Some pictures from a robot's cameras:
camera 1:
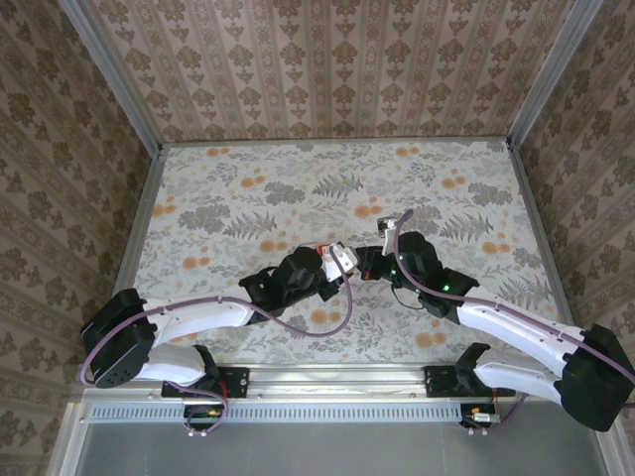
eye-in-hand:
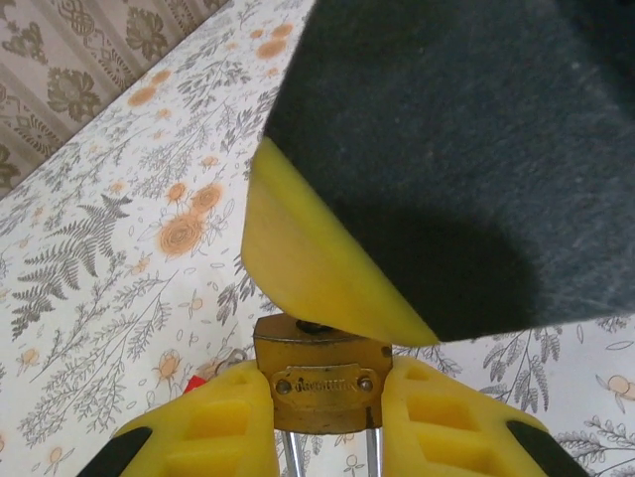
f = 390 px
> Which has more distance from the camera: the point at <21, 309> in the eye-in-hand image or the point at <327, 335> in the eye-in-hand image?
point at <21, 309> in the eye-in-hand image
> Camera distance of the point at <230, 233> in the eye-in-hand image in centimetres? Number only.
33.0
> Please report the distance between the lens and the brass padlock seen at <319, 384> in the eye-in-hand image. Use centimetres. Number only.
8.3
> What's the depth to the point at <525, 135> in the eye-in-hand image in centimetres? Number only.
3.8
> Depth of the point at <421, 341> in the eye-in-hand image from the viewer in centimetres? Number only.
5.2
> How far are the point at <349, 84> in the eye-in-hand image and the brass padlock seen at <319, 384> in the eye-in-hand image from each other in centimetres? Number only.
6.4
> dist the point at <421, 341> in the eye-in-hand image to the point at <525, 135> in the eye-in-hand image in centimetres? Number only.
2.8
